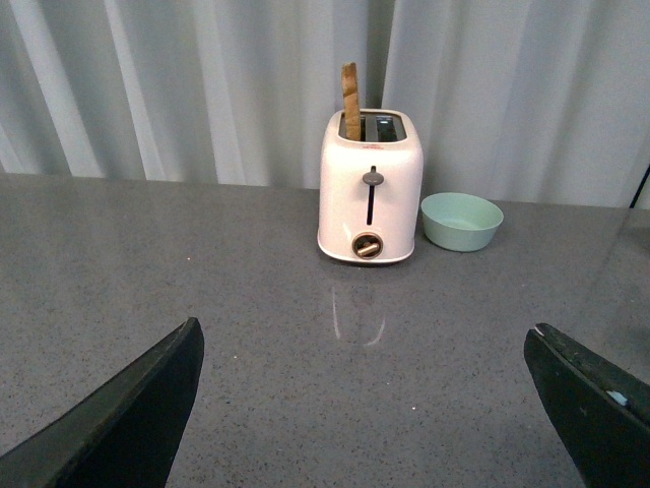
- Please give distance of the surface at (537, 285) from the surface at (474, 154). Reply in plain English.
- About 28.2 centimetres.
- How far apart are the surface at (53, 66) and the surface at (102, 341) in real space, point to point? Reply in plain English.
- roughly 53.3 centimetres
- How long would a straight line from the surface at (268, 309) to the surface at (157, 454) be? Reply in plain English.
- Just about 40.4 centimetres.
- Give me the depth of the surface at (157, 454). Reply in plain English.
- 8.0 centimetres, roughly.
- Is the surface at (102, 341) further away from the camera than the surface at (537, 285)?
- no
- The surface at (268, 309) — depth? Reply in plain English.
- Somewhere near 48.1 centimetres.
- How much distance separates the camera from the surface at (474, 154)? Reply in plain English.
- About 71.1 centimetres.
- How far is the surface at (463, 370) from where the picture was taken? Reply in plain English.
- I'd say 40.5 centimetres.
